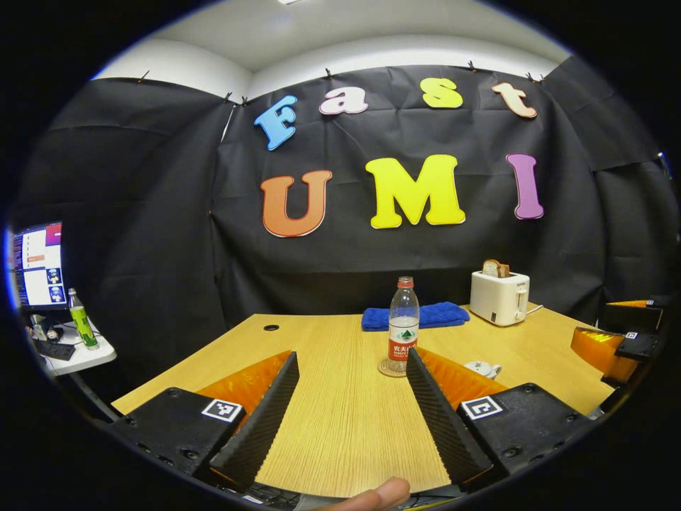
From where the picture was taken, the teapot at (484, 369) is about 25.1 cm away.
The camera is separated from the point at (410, 309) by 37.2 cm.
The camera is separated from the wooden table at (343, 419) by 25.7 cm.
The round coaster at (386, 369) and the wooden table at (343, 419) are 16.1 cm apart.
